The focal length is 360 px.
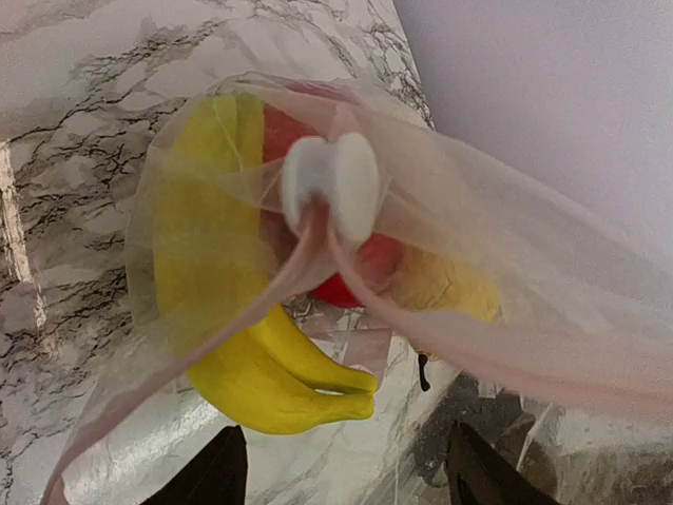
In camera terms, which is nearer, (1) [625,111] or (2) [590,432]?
(2) [590,432]

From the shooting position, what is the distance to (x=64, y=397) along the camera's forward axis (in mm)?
126

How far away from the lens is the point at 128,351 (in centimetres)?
15.7

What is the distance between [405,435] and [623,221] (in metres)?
0.430

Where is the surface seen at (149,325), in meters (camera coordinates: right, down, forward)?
(-0.099, 0.038, 0.168)

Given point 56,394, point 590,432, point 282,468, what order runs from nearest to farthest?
1. point 56,394
2. point 282,468
3. point 590,432

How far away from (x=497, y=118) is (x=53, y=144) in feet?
1.775

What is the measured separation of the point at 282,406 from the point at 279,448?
105 millimetres

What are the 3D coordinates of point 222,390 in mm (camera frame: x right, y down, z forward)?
(-48, 58, 137)

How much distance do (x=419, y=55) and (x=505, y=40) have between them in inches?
5.76

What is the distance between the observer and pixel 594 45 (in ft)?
1.179

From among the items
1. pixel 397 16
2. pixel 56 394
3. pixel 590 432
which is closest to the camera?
pixel 56 394

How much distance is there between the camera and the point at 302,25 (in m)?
0.295

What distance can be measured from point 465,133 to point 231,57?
0.405 metres

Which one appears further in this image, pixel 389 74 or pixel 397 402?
pixel 389 74

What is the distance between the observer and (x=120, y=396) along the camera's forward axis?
0.149 m

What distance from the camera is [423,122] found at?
1.557ft

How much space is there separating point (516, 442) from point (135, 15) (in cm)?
51.9

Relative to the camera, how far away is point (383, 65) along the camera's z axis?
16.09 inches

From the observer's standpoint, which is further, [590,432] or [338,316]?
[590,432]

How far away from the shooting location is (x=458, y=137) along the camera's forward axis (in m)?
0.525

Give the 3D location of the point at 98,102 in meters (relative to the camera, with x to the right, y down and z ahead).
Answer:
(-0.131, -0.083, 0.154)

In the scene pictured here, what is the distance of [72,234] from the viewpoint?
0.142 m
